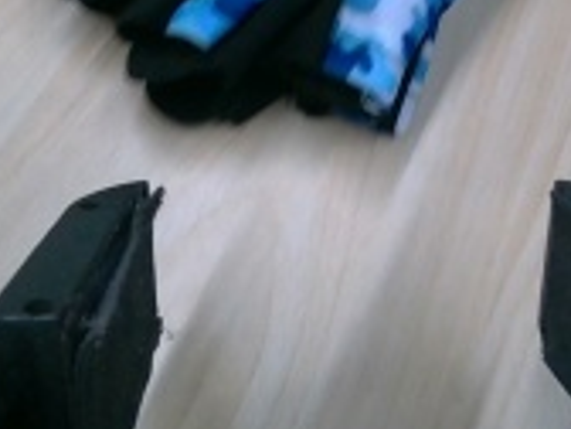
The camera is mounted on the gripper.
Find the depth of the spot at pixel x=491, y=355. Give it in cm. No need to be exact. about 12 cm
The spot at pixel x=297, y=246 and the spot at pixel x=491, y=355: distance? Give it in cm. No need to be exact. about 4 cm
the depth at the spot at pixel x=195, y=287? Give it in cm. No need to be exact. about 13 cm
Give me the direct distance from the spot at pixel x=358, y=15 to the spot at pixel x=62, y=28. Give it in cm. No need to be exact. about 6 cm
